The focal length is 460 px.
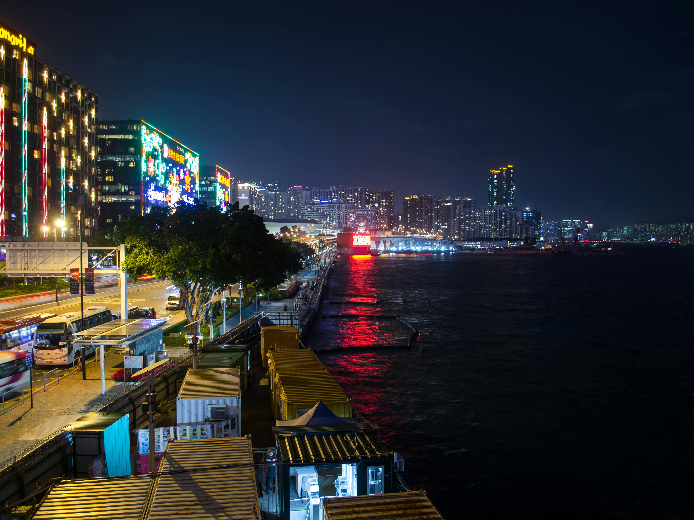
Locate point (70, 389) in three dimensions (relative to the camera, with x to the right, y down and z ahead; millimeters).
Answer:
(-10238, 4785, 17425)

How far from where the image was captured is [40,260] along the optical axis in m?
23.9

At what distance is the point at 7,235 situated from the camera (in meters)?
65.7

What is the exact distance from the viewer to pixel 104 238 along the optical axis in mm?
71799

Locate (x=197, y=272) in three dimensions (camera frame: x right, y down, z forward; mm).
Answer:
(-8339, 701, 26197)

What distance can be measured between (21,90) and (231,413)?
7783 centimetres

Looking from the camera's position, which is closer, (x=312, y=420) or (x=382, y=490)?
(x=382, y=490)

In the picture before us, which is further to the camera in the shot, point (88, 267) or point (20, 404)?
point (88, 267)

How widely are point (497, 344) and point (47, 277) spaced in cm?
5267

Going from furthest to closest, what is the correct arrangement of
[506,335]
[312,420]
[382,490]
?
[506,335] → [312,420] → [382,490]

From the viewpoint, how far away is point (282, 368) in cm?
1913

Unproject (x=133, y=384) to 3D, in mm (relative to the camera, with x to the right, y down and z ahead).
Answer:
(-8012, 4683, 17640)

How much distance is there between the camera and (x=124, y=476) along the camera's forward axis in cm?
866

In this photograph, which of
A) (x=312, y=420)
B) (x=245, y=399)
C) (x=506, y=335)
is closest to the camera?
(x=312, y=420)

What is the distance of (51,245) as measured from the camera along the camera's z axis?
23.9 m

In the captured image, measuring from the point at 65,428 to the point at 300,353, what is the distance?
36.8ft

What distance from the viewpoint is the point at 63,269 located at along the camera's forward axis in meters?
23.3

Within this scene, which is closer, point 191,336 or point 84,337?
point 84,337

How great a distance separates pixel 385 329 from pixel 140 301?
22415mm

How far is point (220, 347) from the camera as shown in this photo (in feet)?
77.1

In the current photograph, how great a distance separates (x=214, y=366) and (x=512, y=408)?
50.6 ft

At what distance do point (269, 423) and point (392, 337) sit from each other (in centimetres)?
2462

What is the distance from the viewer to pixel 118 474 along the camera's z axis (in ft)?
39.9
